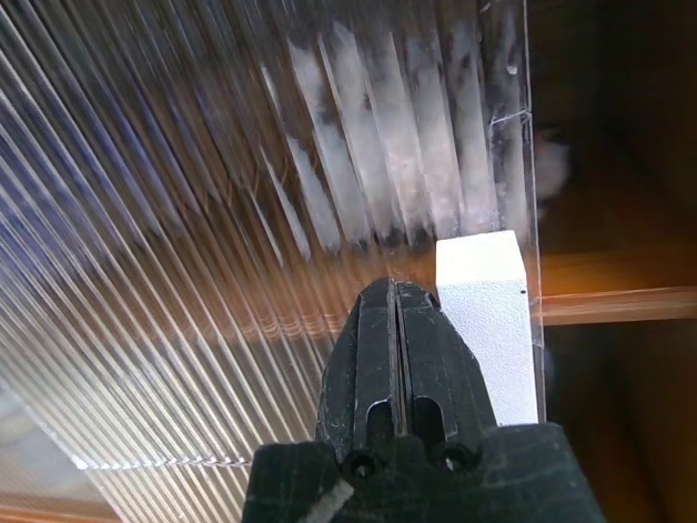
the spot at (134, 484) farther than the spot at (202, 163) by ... 4in
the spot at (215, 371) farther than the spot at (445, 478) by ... 5in
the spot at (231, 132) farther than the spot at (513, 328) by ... 1in
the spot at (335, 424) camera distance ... 3in
